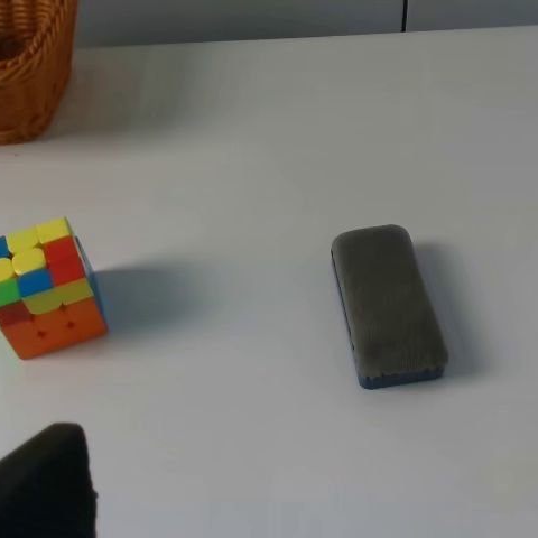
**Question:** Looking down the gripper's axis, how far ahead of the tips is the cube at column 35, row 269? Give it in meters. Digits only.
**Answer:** 0.268

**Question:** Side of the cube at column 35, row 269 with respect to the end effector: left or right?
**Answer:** left

